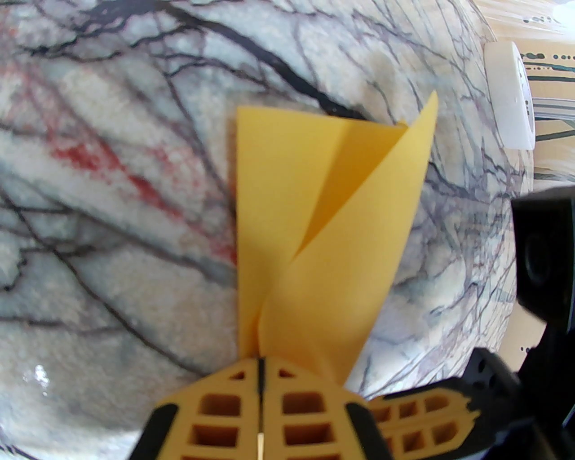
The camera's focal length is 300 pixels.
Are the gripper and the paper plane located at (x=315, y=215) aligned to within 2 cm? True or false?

False.

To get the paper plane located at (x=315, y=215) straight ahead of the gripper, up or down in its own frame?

Up.

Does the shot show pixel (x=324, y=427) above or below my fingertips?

Below.

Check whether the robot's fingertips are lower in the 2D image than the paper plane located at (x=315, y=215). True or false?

True.

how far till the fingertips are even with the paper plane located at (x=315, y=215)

0.021 m.

